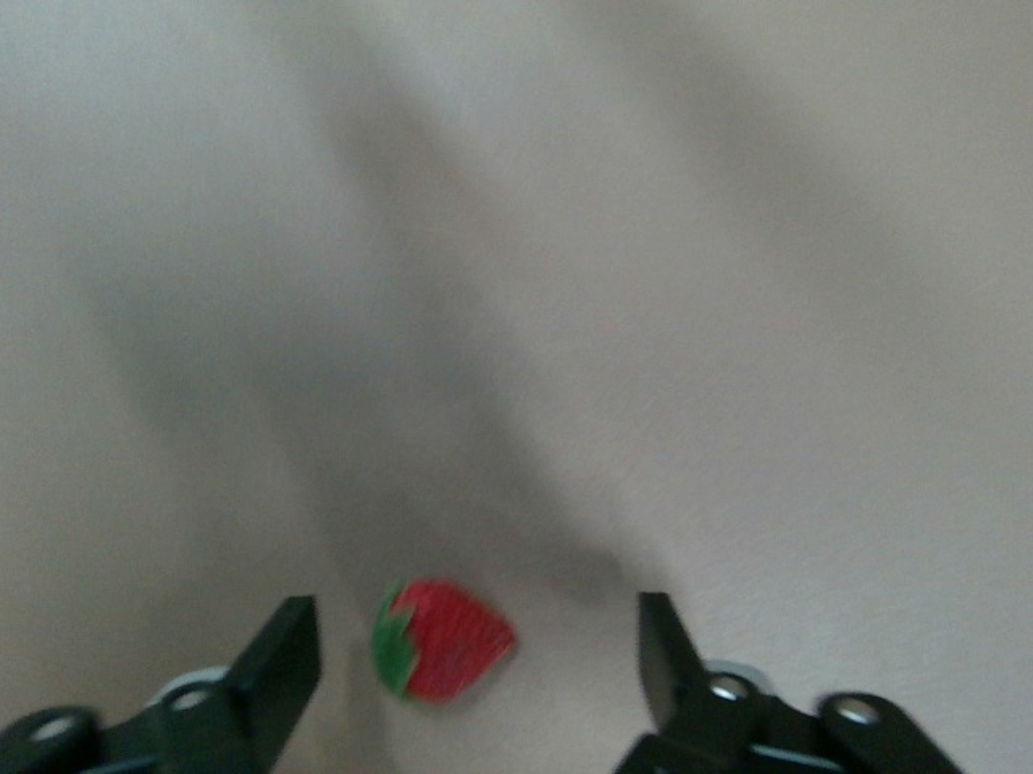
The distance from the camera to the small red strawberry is 0.175 meters.
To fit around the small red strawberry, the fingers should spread 0.034 meters.
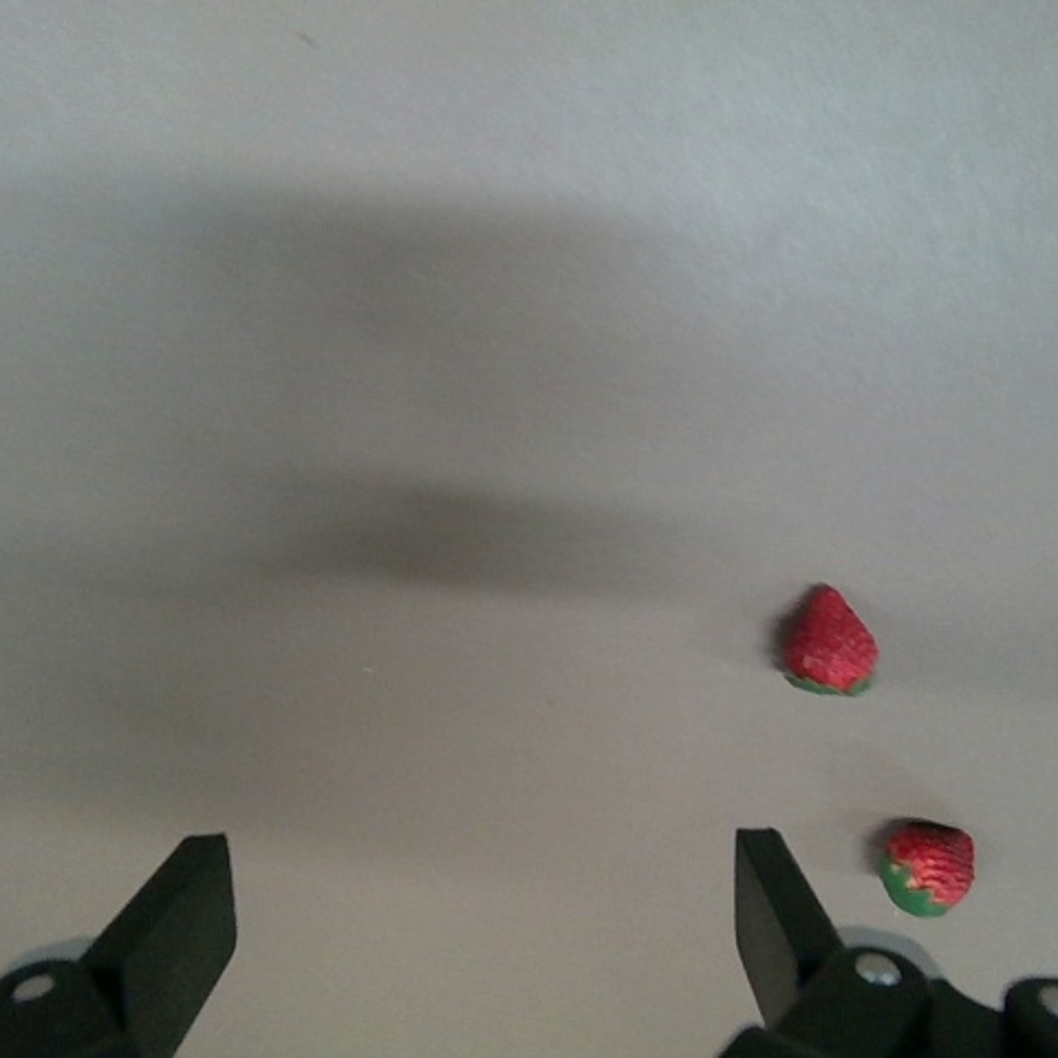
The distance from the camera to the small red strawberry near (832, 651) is 0.298 meters.
